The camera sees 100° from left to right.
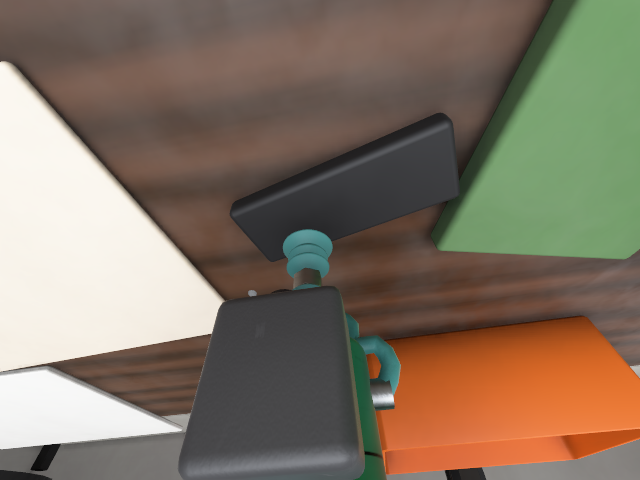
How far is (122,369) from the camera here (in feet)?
1.081

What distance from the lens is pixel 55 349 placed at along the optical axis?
27.6 centimetres

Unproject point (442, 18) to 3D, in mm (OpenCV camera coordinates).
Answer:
(51, -92, 112)

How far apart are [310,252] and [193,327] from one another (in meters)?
0.196

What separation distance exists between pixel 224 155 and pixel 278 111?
0.039 metres

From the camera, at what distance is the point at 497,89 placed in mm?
131

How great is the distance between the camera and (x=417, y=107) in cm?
13.5

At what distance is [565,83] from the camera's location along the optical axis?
114 millimetres

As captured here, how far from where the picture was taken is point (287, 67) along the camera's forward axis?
121 mm

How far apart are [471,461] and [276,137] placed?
0.456 m

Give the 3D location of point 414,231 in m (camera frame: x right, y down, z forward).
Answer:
(0.068, -0.006, 0.194)

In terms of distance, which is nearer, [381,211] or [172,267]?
[381,211]

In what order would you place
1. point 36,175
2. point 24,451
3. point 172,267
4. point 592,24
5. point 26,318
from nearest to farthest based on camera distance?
1. point 592,24
2. point 36,175
3. point 172,267
4. point 26,318
5. point 24,451

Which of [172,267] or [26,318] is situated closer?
[172,267]

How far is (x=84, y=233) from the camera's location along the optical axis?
17.4 centimetres

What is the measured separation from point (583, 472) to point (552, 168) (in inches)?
92.26

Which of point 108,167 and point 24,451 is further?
point 24,451

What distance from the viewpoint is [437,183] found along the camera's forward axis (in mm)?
149

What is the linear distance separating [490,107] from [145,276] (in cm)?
24.9

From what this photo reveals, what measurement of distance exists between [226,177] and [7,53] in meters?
0.098

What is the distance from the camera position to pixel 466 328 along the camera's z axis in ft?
0.976

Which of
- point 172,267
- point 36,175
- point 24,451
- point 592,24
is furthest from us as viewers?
point 24,451

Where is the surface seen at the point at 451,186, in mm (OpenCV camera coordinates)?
(74, -30, 151)
